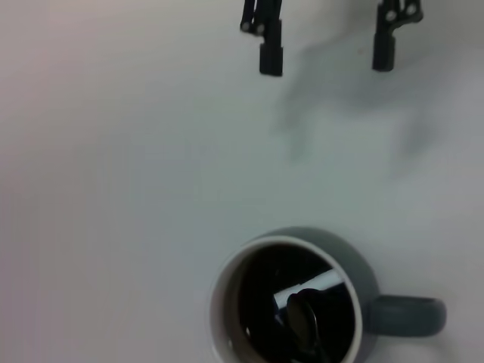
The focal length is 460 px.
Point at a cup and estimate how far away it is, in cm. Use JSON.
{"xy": [383, 318], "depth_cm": 23.2}
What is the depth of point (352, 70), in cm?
28.7
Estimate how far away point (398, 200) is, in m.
0.269
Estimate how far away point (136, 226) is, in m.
0.326
